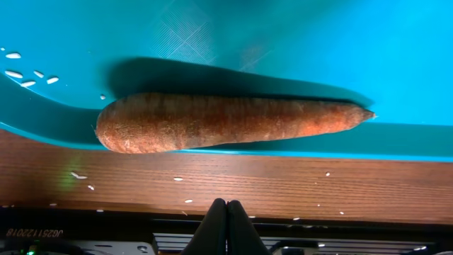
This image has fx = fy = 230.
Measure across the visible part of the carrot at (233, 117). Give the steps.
True size ≈ 11.9 cm
Edge pixels: (97, 126), (363, 109)
Size in the image = √((363 − 97)² + (126 − 109)²) = 267 px
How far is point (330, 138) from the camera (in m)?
0.12
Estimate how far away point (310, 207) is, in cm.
22.2
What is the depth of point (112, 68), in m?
0.10
